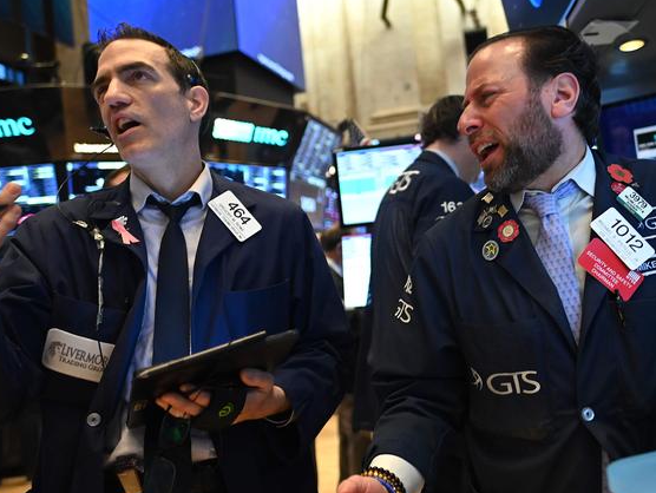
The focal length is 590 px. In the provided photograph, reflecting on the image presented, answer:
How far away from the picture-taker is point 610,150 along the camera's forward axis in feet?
10.1

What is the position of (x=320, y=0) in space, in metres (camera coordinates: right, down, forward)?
(-0.13, -4.26, 10.19)

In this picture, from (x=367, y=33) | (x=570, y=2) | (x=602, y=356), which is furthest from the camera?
(x=367, y=33)

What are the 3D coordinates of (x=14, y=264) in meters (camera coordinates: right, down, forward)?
(-0.74, 0.04, 1.42)

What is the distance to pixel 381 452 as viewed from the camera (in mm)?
1236

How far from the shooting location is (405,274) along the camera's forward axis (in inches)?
94.6

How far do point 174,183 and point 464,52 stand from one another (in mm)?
8685

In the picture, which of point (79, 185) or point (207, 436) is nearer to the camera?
point (207, 436)

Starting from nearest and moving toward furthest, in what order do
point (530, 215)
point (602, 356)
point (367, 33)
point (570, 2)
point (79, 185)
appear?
point (602, 356) → point (530, 215) → point (570, 2) → point (79, 185) → point (367, 33)

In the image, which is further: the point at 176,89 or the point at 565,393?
the point at 176,89

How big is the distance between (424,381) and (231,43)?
17.0 feet

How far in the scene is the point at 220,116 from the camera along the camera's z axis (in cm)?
537

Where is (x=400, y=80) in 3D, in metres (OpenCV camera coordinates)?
(1.21, -2.76, 9.74)

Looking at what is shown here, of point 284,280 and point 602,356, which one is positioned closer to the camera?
point 602,356

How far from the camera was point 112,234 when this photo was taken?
1459 millimetres

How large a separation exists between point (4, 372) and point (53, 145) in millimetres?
4045

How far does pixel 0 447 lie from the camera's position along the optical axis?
4.60 metres

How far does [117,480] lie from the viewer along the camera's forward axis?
4.46 feet

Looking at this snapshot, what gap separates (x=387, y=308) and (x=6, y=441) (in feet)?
12.7

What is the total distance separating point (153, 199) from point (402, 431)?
0.87 meters

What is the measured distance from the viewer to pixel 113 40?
171cm

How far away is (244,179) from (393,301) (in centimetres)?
352

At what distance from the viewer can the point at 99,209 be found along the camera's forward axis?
1.54m
